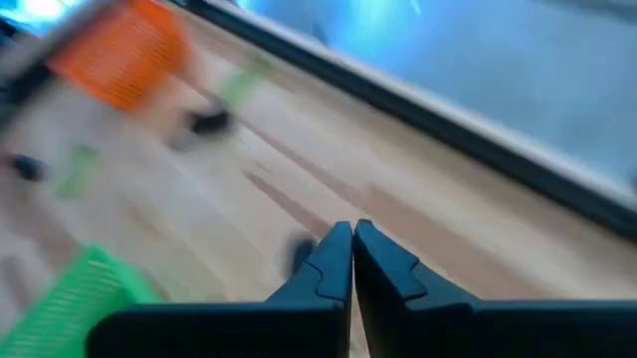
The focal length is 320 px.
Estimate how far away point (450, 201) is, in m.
0.282
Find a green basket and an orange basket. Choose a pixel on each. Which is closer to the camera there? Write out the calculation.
Green basket: pixel (101, 286), depth: about 31.0 cm
Orange basket: pixel (113, 56), depth: about 46.5 cm
Depths: 31.0 < 46.5
Closer: green basket
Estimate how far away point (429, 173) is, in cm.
29.7
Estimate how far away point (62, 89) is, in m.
0.496
